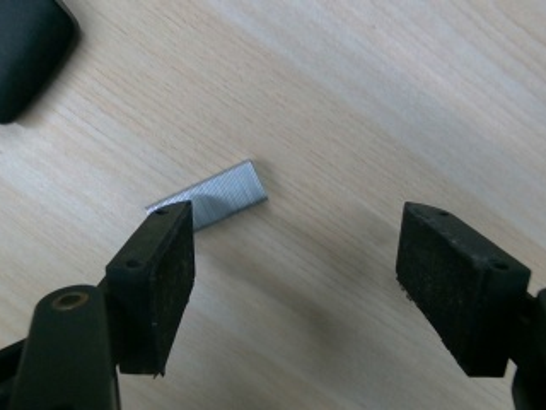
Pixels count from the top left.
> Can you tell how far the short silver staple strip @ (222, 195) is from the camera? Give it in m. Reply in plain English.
I'd say 0.113 m.
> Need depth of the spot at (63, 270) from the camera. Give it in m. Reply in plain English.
Maybe 0.120 m.
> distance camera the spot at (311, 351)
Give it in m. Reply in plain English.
I'd estimate 0.123 m.
